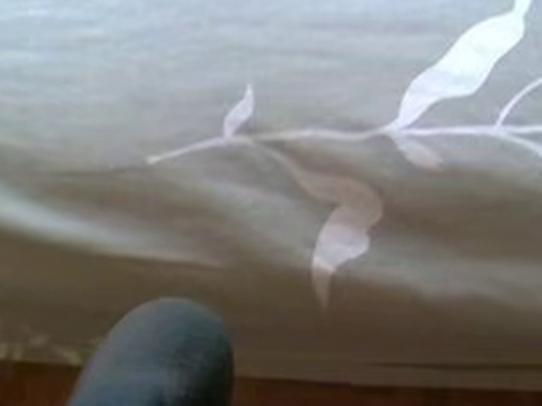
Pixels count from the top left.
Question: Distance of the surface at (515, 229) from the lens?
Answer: Roughly 28.0 cm.

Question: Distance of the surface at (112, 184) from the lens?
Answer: Roughly 33.4 cm.

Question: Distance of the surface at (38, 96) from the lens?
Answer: Roughly 34.2 cm.

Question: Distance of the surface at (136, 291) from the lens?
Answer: Roughly 35.6 cm.

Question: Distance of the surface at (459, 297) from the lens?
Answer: Roughly 29.7 cm.

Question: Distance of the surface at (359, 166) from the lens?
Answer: Roughly 30.1 cm.

